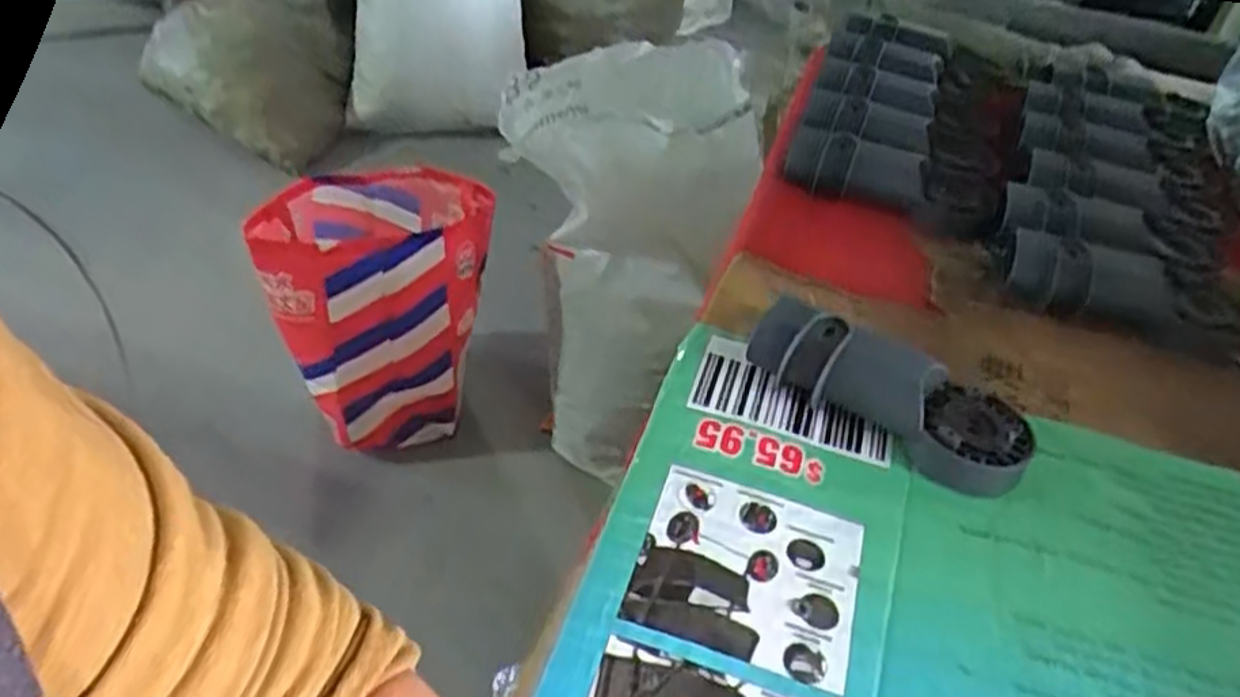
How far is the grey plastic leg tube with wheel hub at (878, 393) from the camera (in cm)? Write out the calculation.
Opposite edges: (763, 315), (1022, 474)
True size ≈ 17.3 cm
Apparent size = √((1022 − 763)² + (474 − 315)²) = 304 px
Focal length ≈ 890 px
Depth = focal length × true size ÷ apparent size = 890 × 17.3 ÷ 304 = 50.6 cm
